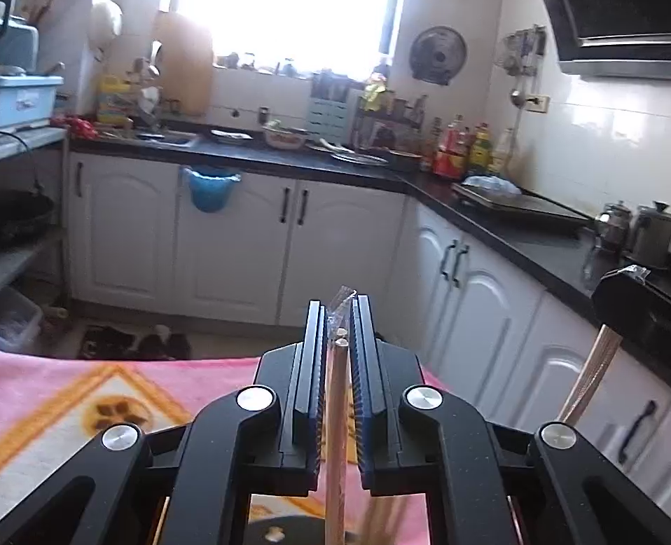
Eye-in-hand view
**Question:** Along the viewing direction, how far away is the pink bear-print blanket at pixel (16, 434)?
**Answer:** 38.1 cm

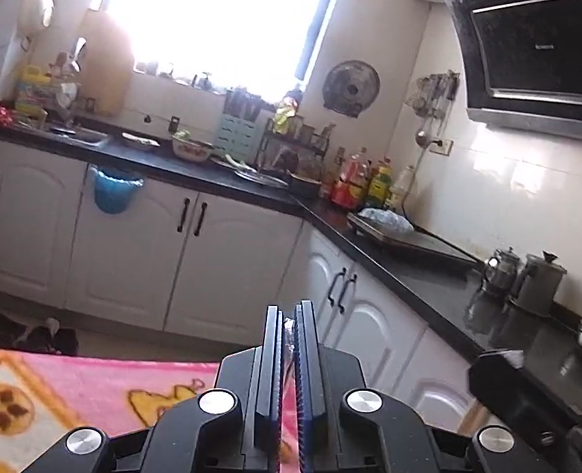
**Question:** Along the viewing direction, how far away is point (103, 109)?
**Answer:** 173.4 cm

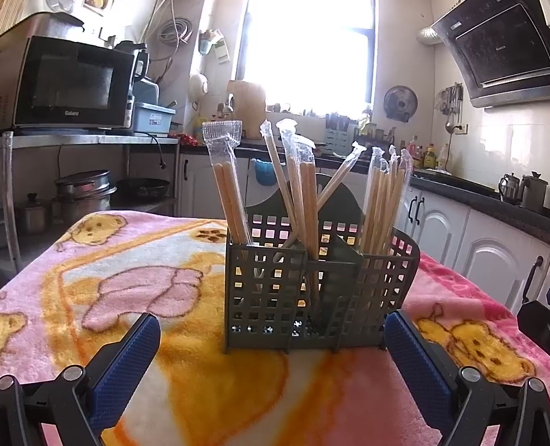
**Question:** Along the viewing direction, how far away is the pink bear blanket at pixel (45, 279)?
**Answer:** 27.8 cm

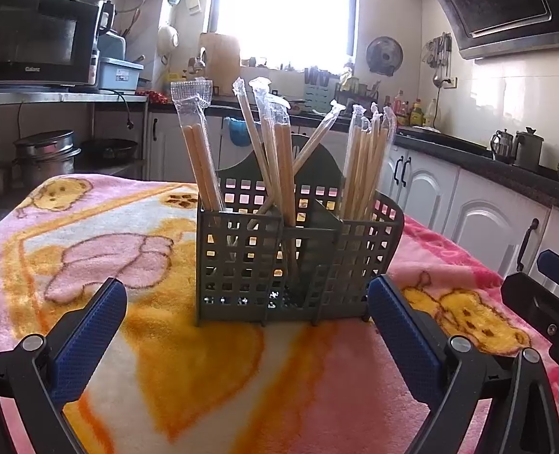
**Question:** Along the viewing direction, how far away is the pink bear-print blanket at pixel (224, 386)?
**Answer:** 18.7 cm

